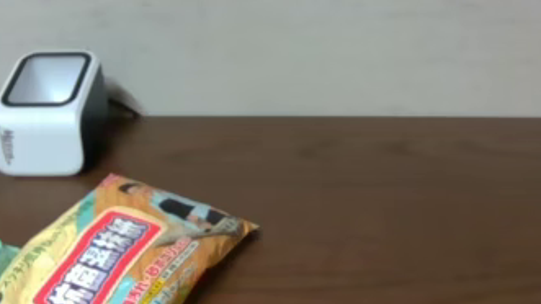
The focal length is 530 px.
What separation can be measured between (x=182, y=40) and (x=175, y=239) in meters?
0.303

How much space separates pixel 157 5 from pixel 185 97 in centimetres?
10.2

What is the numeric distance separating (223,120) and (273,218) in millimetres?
206

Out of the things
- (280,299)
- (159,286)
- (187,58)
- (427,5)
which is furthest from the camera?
(187,58)

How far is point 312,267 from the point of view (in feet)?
1.225

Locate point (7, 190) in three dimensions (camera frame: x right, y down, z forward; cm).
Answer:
(-23.7, 3.5, 48.1)

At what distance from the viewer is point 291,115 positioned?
24.11 inches

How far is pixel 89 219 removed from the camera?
13.64 inches

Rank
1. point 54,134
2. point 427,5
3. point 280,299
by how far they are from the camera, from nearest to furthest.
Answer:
1. point 280,299
2. point 54,134
3. point 427,5

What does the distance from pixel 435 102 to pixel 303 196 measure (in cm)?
22.7

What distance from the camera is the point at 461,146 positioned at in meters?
0.537

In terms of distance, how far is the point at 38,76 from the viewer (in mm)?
520

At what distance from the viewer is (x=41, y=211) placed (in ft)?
1.473

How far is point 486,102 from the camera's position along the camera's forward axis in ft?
1.931

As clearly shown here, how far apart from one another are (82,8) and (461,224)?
0.436m

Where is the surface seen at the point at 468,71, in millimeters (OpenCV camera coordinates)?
(214, -87, 575)

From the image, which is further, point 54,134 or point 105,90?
point 105,90

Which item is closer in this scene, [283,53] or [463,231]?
[463,231]

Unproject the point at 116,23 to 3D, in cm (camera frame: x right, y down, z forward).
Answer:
(-16.2, -13.5, 57.7)

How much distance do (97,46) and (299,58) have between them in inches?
8.69

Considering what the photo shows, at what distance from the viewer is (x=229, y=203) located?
0.453 meters

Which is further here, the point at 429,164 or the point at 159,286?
the point at 429,164

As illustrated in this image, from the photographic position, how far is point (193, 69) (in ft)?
1.953
